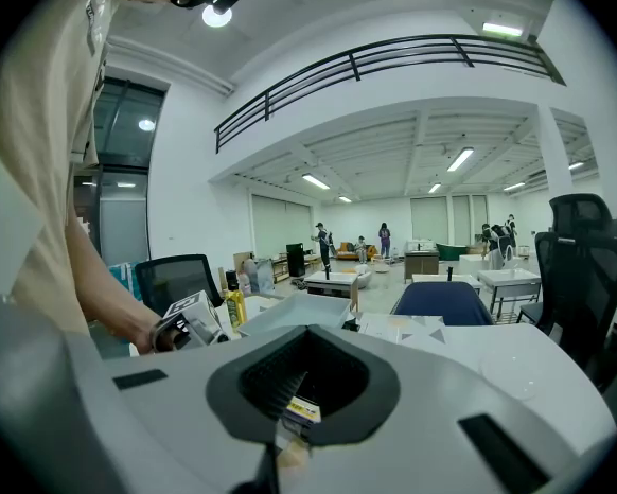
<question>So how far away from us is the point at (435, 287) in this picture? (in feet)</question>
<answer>Around 1.8 ft.</answer>
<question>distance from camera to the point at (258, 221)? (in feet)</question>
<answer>Around 14.5 ft.</answer>
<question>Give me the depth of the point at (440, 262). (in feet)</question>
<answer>Around 14.5 ft.</answer>
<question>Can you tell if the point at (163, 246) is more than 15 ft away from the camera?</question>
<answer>No.</answer>
